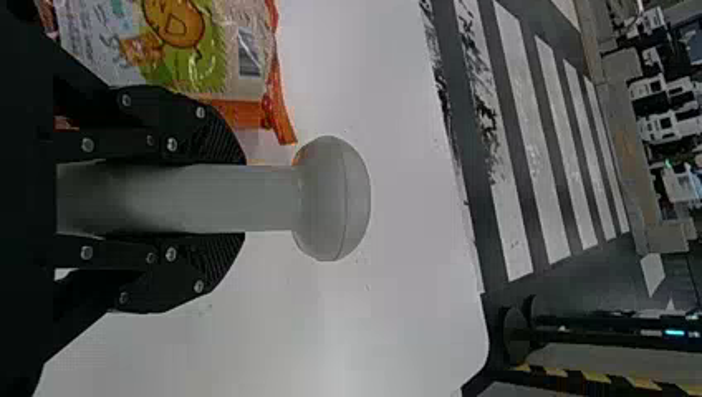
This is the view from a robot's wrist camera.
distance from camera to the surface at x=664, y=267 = 21.8 feet
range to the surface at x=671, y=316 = 9.4 feet
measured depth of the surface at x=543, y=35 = 12.9 feet
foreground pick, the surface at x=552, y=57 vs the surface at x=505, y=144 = The surface at x=505, y=144
